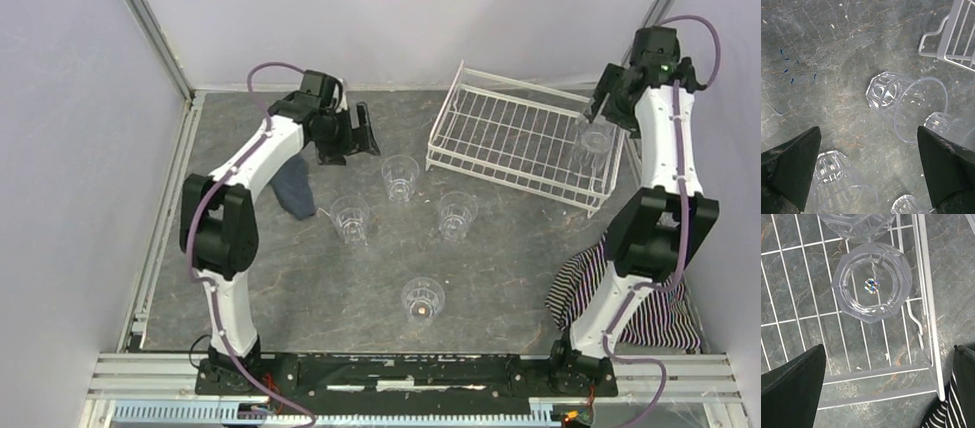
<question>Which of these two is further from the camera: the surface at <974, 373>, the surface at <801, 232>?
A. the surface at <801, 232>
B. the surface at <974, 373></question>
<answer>A.</answer>
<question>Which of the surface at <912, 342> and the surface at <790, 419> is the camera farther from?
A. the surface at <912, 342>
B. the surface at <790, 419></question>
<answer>A.</answer>
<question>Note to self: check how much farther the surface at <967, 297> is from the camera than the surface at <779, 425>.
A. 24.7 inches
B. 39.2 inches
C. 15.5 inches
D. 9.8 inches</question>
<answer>D.</answer>
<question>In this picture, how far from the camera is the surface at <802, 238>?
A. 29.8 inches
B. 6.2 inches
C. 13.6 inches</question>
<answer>C.</answer>
